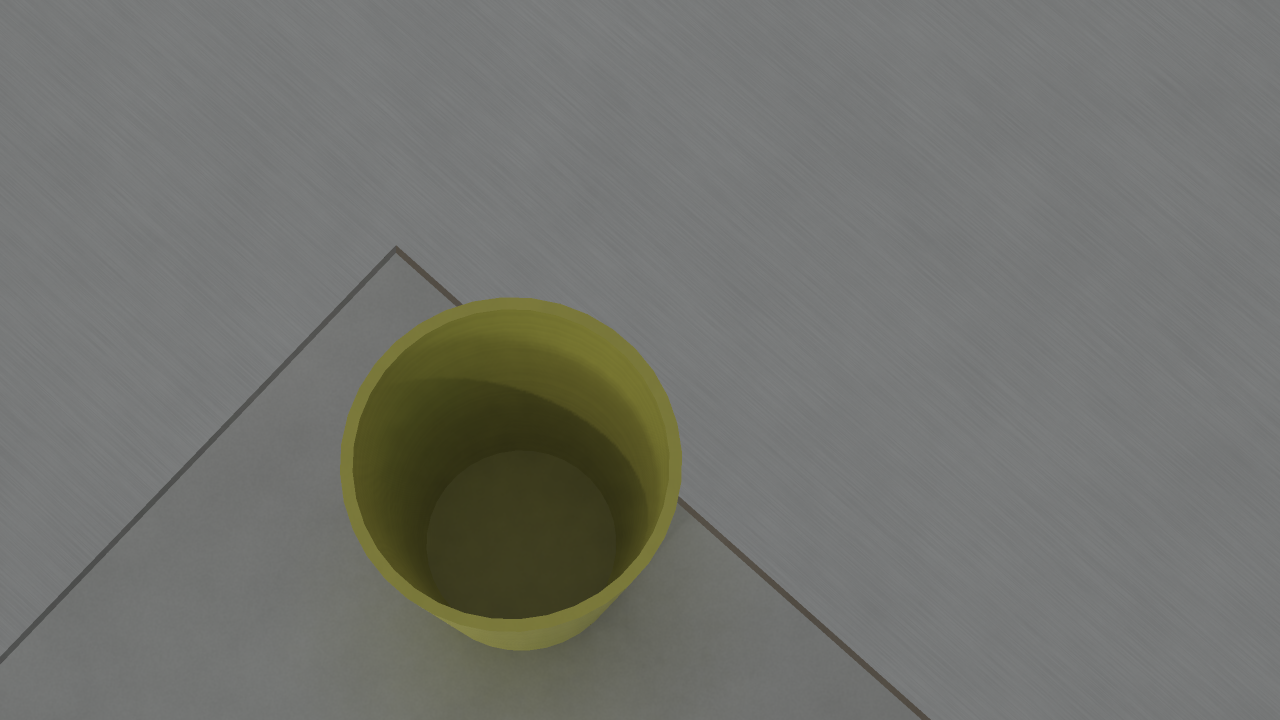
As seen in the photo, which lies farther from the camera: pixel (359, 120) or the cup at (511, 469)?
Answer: Pixel (359, 120).
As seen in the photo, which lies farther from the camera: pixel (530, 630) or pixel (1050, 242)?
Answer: Pixel (1050, 242).
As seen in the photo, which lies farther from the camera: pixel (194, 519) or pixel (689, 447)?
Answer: Pixel (689, 447).
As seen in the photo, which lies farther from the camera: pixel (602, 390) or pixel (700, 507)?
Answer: Pixel (700, 507).
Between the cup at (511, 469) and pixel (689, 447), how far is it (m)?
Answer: About 0.9 m.
